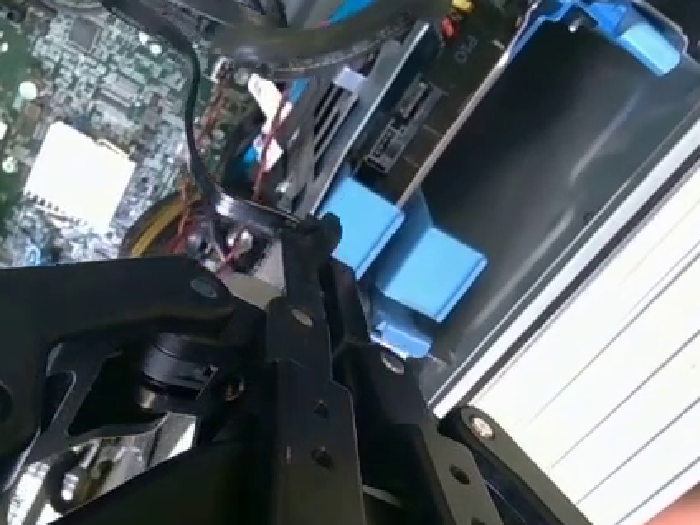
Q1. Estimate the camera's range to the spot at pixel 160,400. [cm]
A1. 10.6 centimeters

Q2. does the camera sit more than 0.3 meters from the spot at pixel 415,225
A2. no

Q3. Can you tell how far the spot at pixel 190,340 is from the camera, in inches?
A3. 4.1 inches

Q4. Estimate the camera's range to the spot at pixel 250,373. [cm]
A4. 10.5 centimeters

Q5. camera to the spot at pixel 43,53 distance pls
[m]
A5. 0.298 meters

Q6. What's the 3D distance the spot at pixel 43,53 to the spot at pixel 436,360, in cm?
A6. 22.9 centimeters

